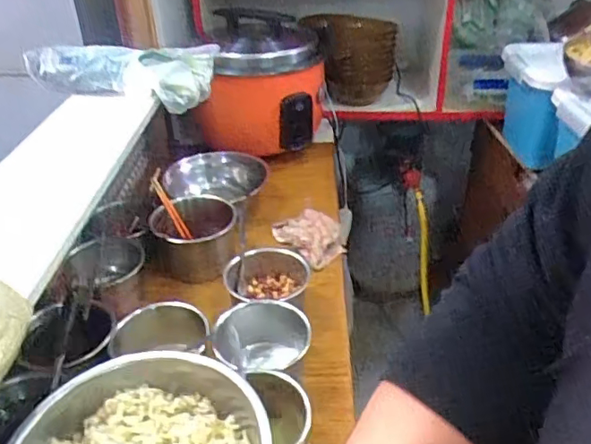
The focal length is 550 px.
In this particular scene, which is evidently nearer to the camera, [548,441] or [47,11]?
[548,441]

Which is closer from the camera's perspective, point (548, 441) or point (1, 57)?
point (548, 441)

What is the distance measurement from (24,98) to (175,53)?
492 millimetres

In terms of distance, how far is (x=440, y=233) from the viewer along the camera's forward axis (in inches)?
71.74

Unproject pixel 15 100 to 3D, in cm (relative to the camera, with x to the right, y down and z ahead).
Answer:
(-66.2, -28.7, 129.3)

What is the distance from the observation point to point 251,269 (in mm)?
882

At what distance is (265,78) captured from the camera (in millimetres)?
1162

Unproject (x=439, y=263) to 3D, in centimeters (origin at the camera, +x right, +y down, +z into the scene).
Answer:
(49.0, 14.2, 186.2)

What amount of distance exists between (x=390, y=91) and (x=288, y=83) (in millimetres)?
523

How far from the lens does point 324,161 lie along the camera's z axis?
131.0 cm

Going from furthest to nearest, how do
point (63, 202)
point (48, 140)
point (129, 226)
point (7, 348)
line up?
point (63, 202), point (48, 140), point (129, 226), point (7, 348)

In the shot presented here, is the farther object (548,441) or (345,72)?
(345,72)

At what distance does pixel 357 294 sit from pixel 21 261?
1010mm

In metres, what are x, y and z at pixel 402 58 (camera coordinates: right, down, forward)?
(0.319, -0.487, 1.630)

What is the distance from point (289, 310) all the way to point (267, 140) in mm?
685

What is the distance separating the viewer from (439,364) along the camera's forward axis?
6.276 ft

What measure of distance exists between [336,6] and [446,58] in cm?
34.7

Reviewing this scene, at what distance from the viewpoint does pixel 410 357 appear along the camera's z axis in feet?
6.205

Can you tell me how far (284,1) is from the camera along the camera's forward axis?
139.3 centimetres

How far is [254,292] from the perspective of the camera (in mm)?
883

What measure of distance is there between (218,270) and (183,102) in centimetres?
32.7

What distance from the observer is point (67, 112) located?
3.478 ft

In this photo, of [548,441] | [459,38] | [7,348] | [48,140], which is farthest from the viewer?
[459,38]
